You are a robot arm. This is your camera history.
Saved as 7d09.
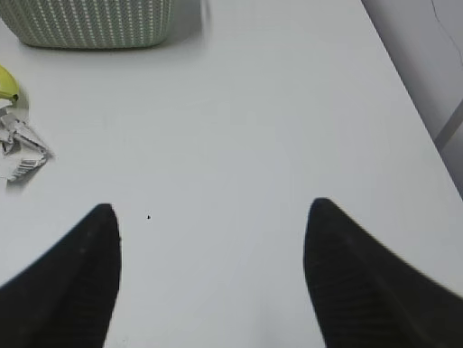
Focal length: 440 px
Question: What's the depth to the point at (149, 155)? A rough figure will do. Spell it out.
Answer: forty-one centimetres

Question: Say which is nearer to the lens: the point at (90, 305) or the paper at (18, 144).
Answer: the point at (90, 305)

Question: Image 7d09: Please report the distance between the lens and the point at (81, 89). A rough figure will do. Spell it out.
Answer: forty-six centimetres

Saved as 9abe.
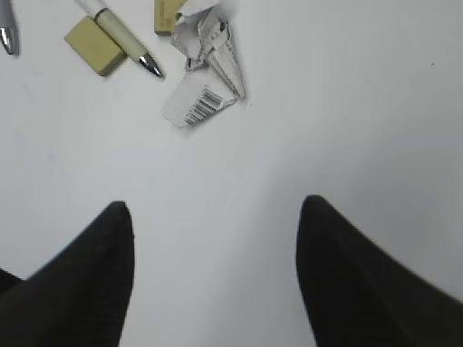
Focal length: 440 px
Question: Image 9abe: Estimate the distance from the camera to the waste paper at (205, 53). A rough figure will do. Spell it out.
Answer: twenty-six centimetres

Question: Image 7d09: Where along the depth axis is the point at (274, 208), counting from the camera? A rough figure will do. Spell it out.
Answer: thirty-nine centimetres

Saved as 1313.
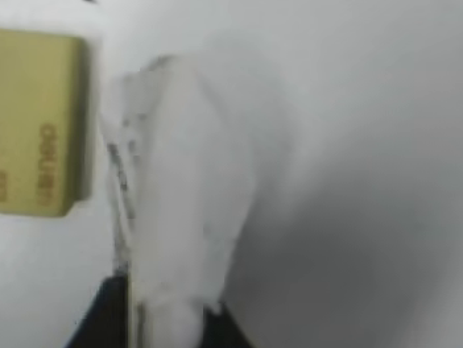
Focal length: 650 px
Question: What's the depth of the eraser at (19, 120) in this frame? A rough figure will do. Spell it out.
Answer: ten centimetres

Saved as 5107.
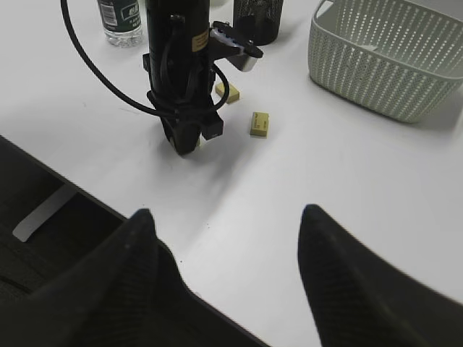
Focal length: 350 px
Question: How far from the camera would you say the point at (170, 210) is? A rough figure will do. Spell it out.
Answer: thirty-eight centimetres

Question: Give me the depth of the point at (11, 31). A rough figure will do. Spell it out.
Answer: fifty-seven centimetres

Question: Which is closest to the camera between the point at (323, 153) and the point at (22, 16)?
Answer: the point at (323, 153)

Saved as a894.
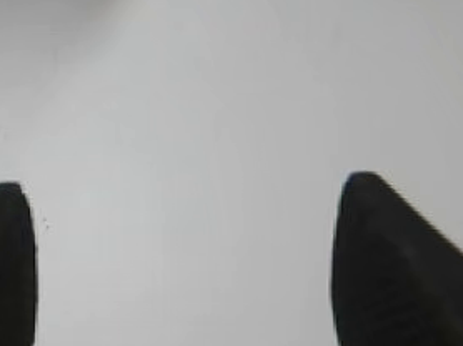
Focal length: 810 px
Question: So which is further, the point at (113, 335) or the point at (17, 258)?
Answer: the point at (113, 335)

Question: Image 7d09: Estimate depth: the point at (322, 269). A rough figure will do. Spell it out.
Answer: eleven centimetres

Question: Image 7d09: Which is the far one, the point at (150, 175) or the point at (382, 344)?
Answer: the point at (150, 175)

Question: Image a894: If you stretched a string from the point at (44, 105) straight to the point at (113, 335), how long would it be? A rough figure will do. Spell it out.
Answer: twelve centimetres

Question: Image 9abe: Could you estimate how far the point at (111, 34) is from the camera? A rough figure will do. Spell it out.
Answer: twenty-seven centimetres

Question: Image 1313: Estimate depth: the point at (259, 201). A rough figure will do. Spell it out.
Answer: twelve centimetres

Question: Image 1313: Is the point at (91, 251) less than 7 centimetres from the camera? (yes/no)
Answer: no

